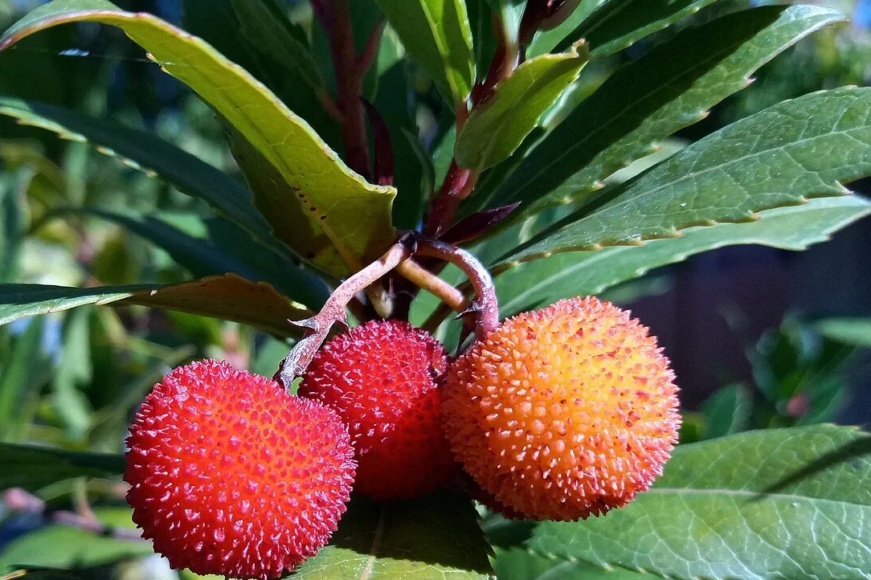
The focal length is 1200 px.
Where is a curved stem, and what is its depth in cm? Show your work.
Location: (337, 312)
Endpoints: (276, 379), (399, 243)
Size in pixels = sqrt((399 - 276)^2 + (379 - 243)^2) = 183 px
Real size: about 1.7 cm
Distance = focal length * real size / size in pixels = 1200 * 1.7 / 183 = 11.1 cm
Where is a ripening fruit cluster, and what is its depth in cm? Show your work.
Location: (401, 433)
Endpoints: (129, 482), (672, 383)
Size in pixels = sqrt((672 - 129)^2 + (482 - 383)^2) = 552 px
Real size: about 5.1 cm
Distance = focal length * real size / size in pixels = 1200 * 5.1 / 552 = 11.1 cm
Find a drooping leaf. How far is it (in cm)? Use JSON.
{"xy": [263, 126], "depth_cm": 10.5}
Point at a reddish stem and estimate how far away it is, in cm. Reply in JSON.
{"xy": [342, 49], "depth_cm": 13.5}
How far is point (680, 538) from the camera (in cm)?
12.5
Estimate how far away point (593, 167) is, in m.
0.12
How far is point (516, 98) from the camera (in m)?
0.11
